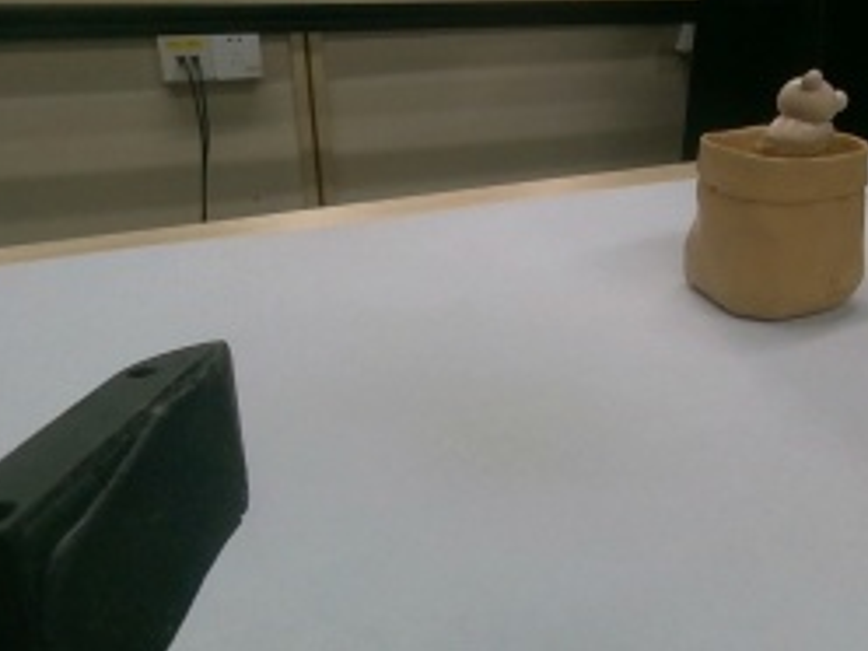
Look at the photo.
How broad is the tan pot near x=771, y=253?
75 millimetres
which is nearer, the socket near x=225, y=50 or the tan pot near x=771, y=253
the tan pot
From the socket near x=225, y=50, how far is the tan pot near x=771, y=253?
1281 millimetres
